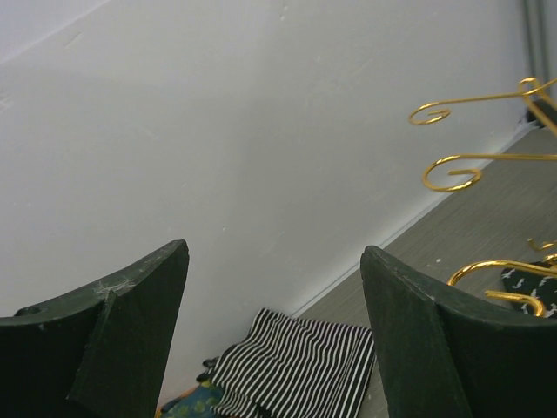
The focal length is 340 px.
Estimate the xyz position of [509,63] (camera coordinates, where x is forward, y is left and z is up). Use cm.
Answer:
(68.6, -46.9, 30.0)

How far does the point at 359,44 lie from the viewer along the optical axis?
557 mm

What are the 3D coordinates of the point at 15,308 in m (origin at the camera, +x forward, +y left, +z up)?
(0.498, 0.389, -0.144)

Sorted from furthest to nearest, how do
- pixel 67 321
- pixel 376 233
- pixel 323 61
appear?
pixel 376 233
pixel 323 61
pixel 67 321

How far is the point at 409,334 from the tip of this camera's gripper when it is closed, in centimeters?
6.9

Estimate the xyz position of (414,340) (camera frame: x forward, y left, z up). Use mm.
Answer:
(92, -37, -35)

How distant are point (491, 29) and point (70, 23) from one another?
70.8cm

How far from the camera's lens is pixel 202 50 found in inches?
18.78

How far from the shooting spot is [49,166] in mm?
455

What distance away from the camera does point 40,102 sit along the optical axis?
42.9cm

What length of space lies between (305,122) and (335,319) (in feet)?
1.146

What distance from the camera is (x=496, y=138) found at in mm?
743

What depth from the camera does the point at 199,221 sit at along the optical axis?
0.558 metres

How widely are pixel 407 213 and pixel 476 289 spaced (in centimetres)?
22.4

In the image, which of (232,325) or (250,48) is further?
(232,325)

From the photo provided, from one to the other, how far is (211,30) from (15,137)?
29.2 cm

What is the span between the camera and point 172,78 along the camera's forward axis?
1.560 ft

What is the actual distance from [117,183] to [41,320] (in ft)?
1.561

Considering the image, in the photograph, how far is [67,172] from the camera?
466 mm

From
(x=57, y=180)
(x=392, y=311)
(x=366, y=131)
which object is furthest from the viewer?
(x=366, y=131)

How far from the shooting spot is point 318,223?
644 millimetres

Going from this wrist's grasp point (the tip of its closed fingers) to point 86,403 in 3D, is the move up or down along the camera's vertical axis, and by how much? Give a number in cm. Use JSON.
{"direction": "down", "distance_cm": 2.5}

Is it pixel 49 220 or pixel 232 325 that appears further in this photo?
pixel 232 325

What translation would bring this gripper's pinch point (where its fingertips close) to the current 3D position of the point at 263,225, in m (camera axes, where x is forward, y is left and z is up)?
(0.454, 0.025, -0.008)

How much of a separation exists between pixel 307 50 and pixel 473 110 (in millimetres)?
390

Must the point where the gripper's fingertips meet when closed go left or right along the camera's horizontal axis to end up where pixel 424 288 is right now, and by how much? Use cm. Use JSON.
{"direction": "right", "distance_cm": 4.2}

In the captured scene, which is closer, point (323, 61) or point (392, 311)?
point (392, 311)
